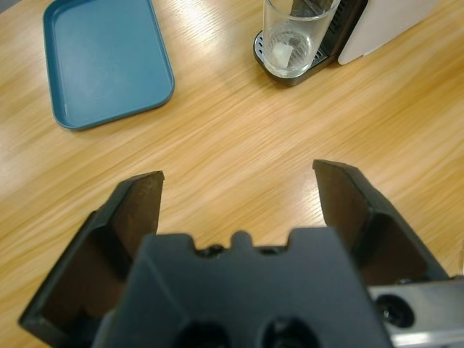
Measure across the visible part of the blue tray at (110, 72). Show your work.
True span ≈ 17.6 cm
Edge pixels: (47, 67), (165, 51)
Span in the image = √((165 − 47)² + (67 − 51)²) = 119 px
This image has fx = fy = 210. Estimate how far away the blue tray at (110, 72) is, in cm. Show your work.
Depth = focal length × true span ÷ span in the image = 210 × 17.6 ÷ 119 = 31.1 cm
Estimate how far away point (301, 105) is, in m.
0.292
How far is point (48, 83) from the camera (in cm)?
29.8
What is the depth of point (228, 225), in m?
0.266
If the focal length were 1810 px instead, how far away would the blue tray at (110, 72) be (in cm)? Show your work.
Depth = focal length × true span ÷ span in the image = 1810 × 17.6 ÷ 119 = 267.7 cm
